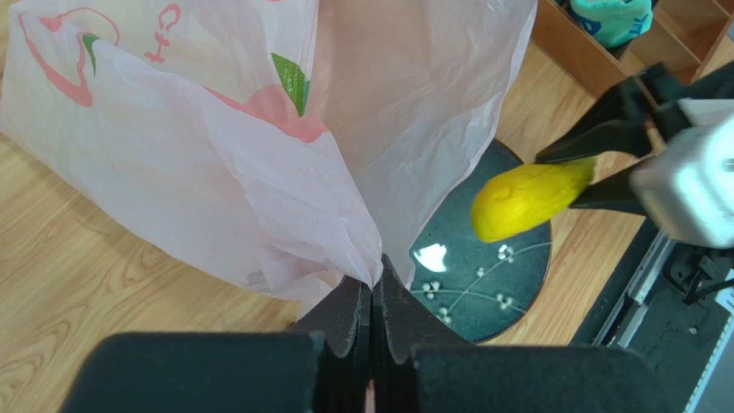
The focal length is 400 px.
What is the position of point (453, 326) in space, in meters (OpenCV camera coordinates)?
(0.081, 0.112, 0.367)

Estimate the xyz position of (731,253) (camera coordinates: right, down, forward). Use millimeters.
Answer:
(431, 56, 452)

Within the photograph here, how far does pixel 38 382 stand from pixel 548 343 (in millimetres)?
463

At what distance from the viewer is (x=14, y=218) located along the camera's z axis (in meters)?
0.323

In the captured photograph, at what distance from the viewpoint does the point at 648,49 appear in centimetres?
46.7

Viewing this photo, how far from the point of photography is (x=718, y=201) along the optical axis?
15.4 centimetres

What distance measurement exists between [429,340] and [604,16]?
0.457 m

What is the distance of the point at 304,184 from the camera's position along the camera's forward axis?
12.9 cm

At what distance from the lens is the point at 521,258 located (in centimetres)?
39.7

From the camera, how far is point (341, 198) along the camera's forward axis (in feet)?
0.419

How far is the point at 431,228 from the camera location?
0.389 meters

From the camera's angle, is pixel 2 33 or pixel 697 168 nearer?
pixel 697 168

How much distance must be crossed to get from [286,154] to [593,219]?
41.8 cm

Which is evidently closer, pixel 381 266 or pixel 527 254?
pixel 381 266

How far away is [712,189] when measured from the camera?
15.3 centimetres

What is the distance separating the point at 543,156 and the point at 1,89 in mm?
449

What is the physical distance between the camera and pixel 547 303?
0.413 metres

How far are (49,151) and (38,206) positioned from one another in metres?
0.057

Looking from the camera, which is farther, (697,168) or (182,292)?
(182,292)

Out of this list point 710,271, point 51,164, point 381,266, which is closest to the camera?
point 381,266

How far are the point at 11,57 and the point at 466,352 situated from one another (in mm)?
378

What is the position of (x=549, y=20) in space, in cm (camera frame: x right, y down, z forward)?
(19.9, -20.2, 42.6)

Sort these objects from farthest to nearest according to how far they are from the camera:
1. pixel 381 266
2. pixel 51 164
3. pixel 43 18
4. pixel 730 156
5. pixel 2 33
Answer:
1. pixel 2 33
2. pixel 51 164
3. pixel 43 18
4. pixel 730 156
5. pixel 381 266
